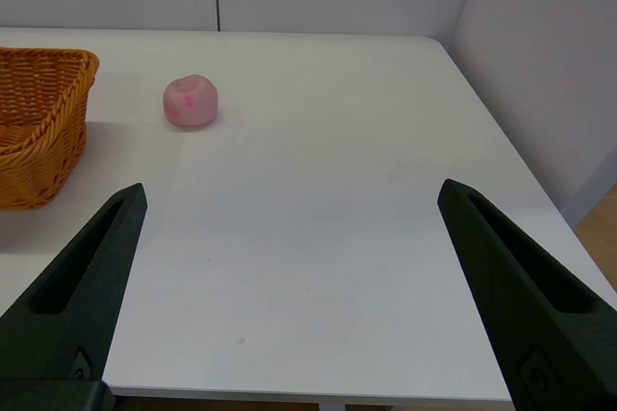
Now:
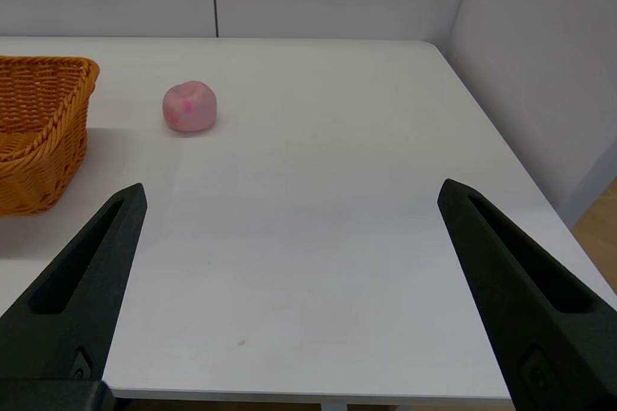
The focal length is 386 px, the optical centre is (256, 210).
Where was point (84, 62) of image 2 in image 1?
[83, 55]
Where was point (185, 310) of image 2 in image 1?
[184, 307]
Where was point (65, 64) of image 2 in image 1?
[64, 56]
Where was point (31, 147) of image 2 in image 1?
[29, 140]
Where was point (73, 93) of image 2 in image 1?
[72, 86]
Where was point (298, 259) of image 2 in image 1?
[298, 257]
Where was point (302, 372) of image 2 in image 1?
[302, 372]
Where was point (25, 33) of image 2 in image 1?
[24, 24]
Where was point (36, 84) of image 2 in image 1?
[35, 76]
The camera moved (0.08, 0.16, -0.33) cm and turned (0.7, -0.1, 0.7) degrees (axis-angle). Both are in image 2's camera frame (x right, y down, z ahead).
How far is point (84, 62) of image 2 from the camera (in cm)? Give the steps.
Same point in image 1: (83, 55)
Lens distortion: small
Without the rotation = (83, 55) rotated by (-0.7, 0.1, -0.7) degrees = (83, 63)
Parallax in x = 83 − 84 = -1 px, too small to triangulate
Estimated depth ≈ 41.4 cm
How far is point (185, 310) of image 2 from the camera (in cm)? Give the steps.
Same point in image 1: (184, 307)
Lens distortion: small
Without the rotation = (184, 307) rotated by (-0.7, 0.1, -0.7) degrees = (186, 313)
Parallax in y = 313 − 310 = 3 px, too small to triangulate
Estimated depth ≈ 28.5 cm
